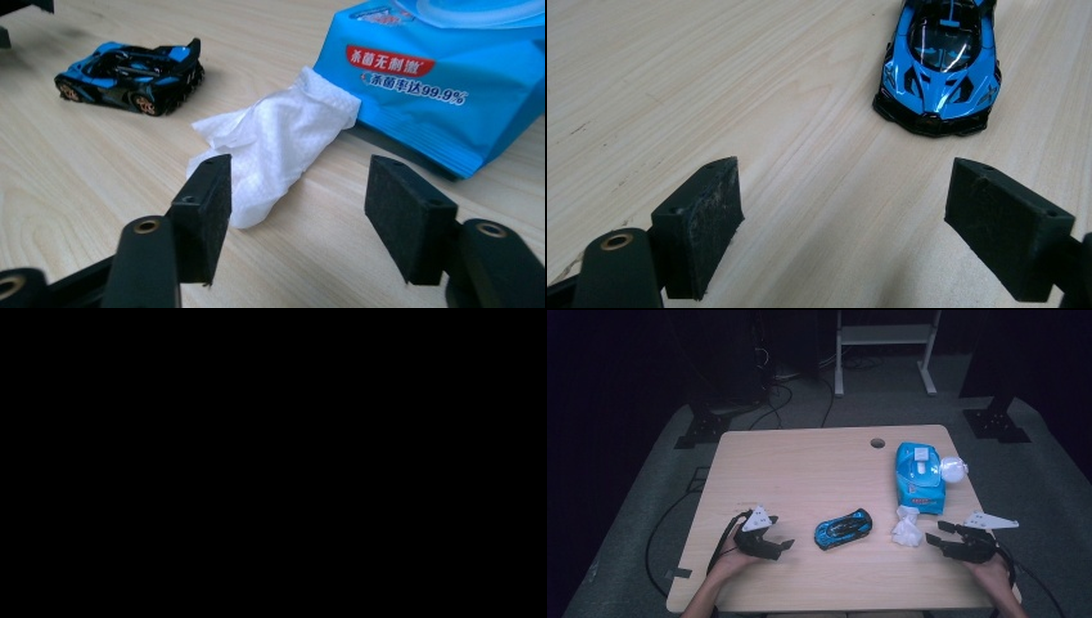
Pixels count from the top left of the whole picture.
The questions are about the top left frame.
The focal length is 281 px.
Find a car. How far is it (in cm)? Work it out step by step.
Position in the image: (133, 67)
Endpoints: (56, 83), (203, 76)
Span in pixels = √((203 - 56)² + (83 - 76)²) = 147 px
Real span ≈ 12.7 cm
Depth = focal length · real span / span in pixels = 281 · 12.7 / 147 = 24.3 cm
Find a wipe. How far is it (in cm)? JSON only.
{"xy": [277, 144], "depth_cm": 14.3}
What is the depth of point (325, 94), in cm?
16.2
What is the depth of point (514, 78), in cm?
11.6
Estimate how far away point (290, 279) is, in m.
0.13
